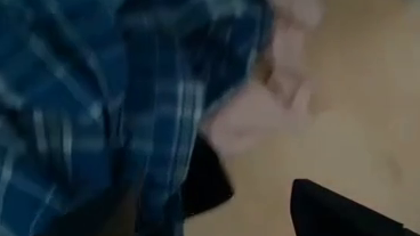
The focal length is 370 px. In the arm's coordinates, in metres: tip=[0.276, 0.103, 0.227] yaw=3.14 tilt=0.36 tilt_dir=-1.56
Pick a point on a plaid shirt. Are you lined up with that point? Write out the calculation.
Plaid shirt: at (4, 161)
Where the gripper would land: (193, 154)
Error right in the image ≈ -0.104 m
Error up in the image ≈ 0.000 m
Image right, in the arm's axes = (cos(yaw), sin(yaw)) = (cos(3.14), sin(3.14)) = (-1.000, 0.002)
Image up, in the arm's axes = (-sin(yaw), cos(yaw)) = (-0.002, -1.000)
Move = error right · image right + error up · image up = -0.104 · (-1.000, 0.002) + 0.000 · (-0.002, -1.000) = (0.104, 0.000) m
Target = tip + move = (0.276, 0.103) + (0.104, 0.000) = (0.380, 0.103) m
Length of the move = √(0.104² + 0.000²) = 0.104 m
Lined up (within 0.02 m)? 0.104 ≥ 0.02, so no
